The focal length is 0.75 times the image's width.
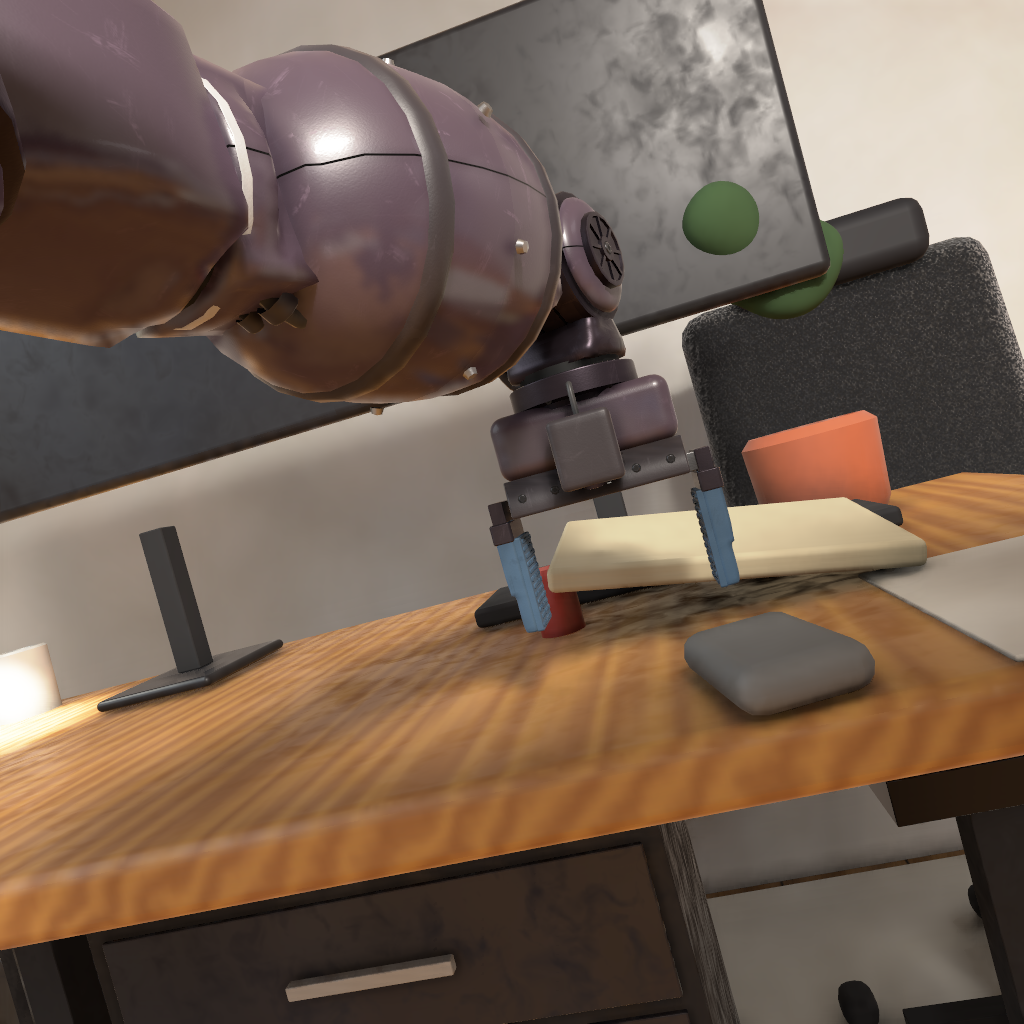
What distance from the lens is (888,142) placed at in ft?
4.698

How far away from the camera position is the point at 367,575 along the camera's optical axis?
5.404 ft

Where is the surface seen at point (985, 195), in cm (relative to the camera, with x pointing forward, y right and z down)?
(141.2, 86.1, -57.5)

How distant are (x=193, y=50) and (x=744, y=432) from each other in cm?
139.5

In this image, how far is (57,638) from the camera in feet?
5.822

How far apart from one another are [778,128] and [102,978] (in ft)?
3.751

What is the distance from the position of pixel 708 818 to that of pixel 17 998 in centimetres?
140.8

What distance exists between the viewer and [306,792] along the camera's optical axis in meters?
0.384

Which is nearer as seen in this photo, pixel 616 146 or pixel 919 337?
pixel 616 146

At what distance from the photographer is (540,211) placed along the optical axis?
0.987 ft

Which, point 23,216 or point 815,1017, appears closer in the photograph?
point 23,216

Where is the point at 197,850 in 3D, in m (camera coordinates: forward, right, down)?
(0.356, -0.144, 0.155)

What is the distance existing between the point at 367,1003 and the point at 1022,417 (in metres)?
1.163

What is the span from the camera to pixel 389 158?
0.240m

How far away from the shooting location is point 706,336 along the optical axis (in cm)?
124.6

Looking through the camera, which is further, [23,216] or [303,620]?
[303,620]

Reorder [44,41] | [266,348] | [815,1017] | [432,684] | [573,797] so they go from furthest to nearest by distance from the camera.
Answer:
[815,1017], [432,684], [573,797], [266,348], [44,41]

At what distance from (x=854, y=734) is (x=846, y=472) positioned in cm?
51.7

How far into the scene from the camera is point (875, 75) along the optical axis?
142.8 centimetres

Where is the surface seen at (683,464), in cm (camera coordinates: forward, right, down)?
(39.3, 8.7, -2.4)

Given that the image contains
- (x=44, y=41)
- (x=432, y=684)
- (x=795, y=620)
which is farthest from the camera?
(x=432, y=684)

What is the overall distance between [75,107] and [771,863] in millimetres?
1711

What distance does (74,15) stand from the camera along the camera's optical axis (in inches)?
6.68
